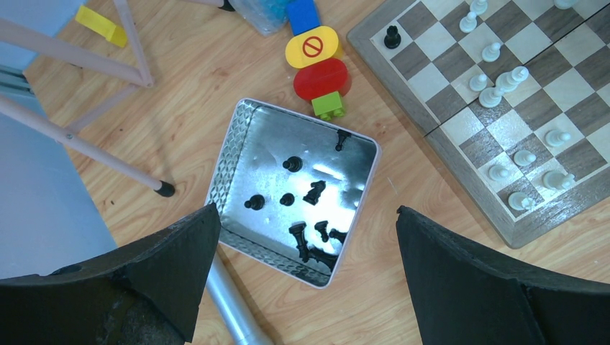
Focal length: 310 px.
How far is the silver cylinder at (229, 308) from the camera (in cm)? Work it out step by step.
Physical span ≈ 3.1 cm
Endpoints: (221, 314), (243, 300)
Apparent span = √((243 − 221)² + (314 − 300)²) = 26 px
Distance = focal length × physical span ÷ apparent span = 310 × 3.1 ÷ 26 = 37.0 cm
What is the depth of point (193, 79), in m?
0.429
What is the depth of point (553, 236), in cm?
31.6
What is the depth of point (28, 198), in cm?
42.8
